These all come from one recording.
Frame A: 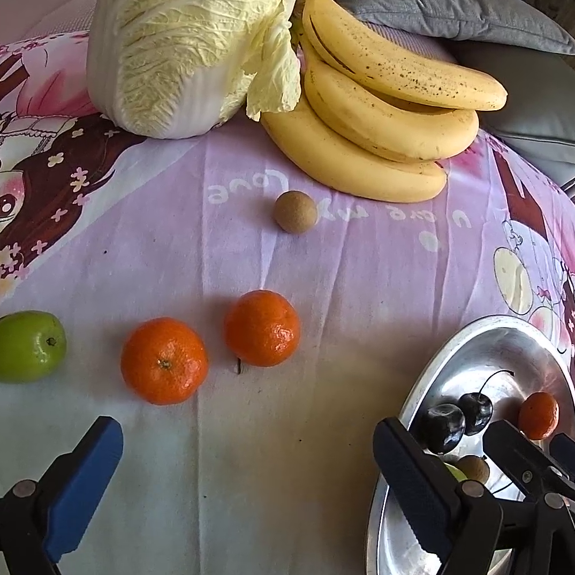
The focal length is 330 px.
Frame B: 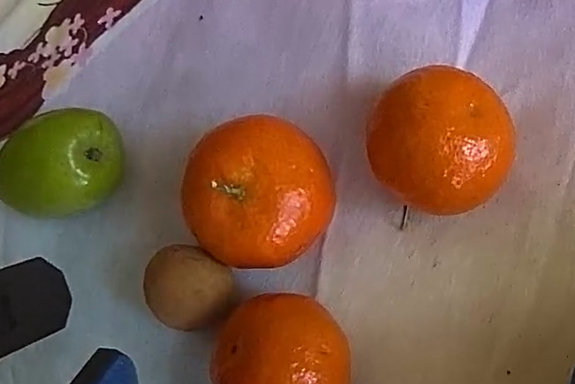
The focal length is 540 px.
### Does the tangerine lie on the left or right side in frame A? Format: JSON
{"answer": "left"}

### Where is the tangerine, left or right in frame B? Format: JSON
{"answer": "right"}

